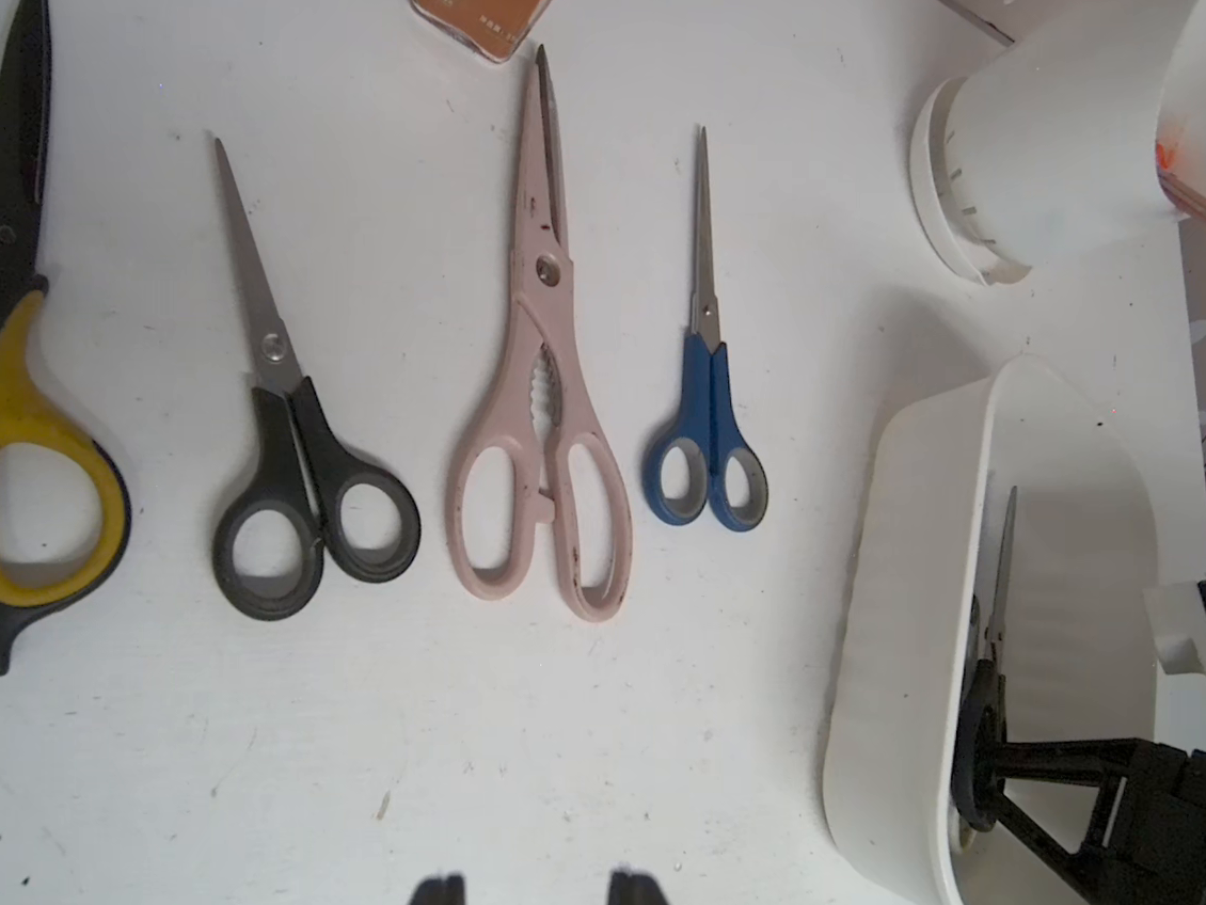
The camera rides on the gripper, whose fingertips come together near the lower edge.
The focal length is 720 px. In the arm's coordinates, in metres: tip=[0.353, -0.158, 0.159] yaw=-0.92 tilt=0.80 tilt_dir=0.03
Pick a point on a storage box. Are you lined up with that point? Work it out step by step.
Storage box: at (891, 648)
Spot straight below the gripper: (295, 743)
Gap right in the image ≈ 0.242 m
Gap up in the image ≈ 0.022 m
Image right, in the arm's axes = (cos(yaw), sin(yaw)) = (cos(-0.92), sin(-0.92)) = (0.606, -0.796)
Image up, in the arm's axes = (-sin(yaw), cos(yaw)) = (0.796, 0.606)
Move = gap right * image right + gap up * image up = 0.242 * (0.606, -0.796) + 0.022 * (0.796, 0.606) = (0.164, -0.179) m
New position = tip + move = (0.353, -0.158) + (0.164, -0.179) = (0.517, -0.337) m
Distance to move = sqrt(0.164^2 + (-0.179)^2) = 0.243 m
Lined up (within 0.02 m)? 0.243 >= 0.02, so no
